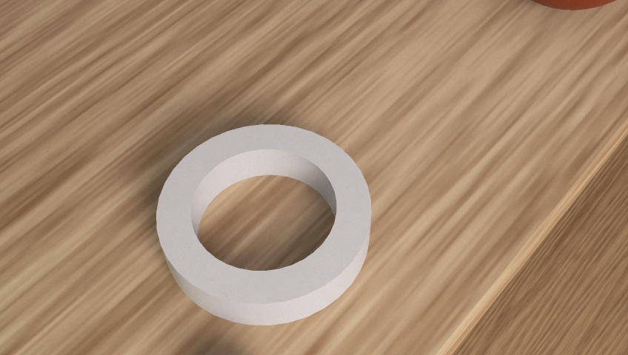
Question: Next, the distance between the surface at 242,208 and the surface at 392,48. In centimetres, please.
Answer: 15.5 cm.

Question: How far is the surface at 250,180 from me, looking through this camera? In centimetres, please.
Answer: 42.8 cm.

Question: is the surface at 392,48 more distant from the lens than the surface at 335,274
True or false?
Answer: True.

Question: What's the distance to the surface at 264,200 from the camera position? In centimetres, please.
Answer: 42.0 cm.

Question: How far from the camera would you say the surface at 242,208 is? In centimetres, please.
Answer: 41.7 cm.

Question: Depth to the surface at 315,171, please. In centimetres, please.
Answer: 40.9 cm.

Question: Could you estimate how far the surface at 348,248 is from the camera? In centimetres, please.
Answer: 37.3 cm.

